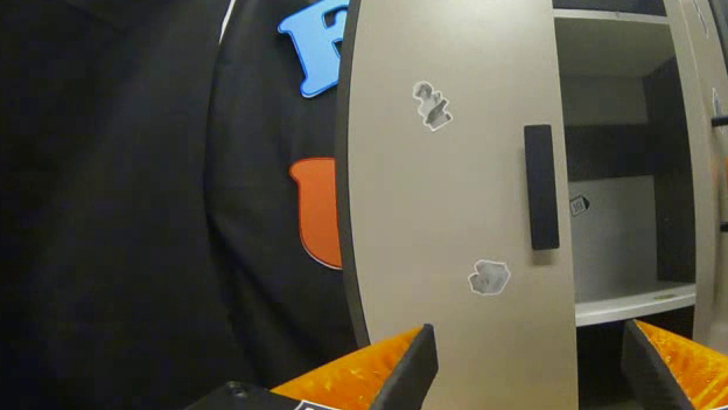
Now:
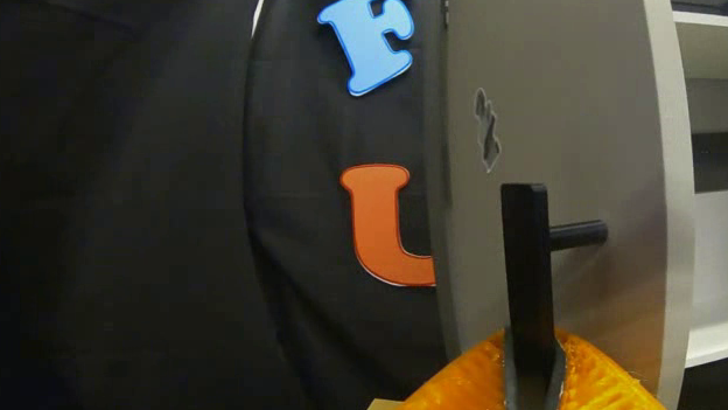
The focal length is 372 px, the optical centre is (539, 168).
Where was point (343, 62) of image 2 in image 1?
[298, 67]
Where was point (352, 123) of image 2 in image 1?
[303, 122]
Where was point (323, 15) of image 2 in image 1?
[283, 25]
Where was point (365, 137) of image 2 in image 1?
[313, 135]
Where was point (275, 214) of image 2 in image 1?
[232, 201]
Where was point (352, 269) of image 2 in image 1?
[297, 253]
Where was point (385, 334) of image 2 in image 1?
[325, 314]
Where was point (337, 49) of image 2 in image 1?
[293, 56]
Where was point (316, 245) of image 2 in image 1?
[266, 230]
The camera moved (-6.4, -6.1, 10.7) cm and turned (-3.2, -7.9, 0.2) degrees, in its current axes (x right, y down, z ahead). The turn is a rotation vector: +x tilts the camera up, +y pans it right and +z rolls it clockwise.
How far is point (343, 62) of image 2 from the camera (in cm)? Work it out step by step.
In image 1: (298, 67)
Lens distortion: too large to triangulate
Estimated depth ≈ 71.6 cm
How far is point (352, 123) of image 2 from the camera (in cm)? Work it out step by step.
In image 1: (303, 122)
Lens distortion: too large to triangulate
Estimated depth ≈ 71.3 cm
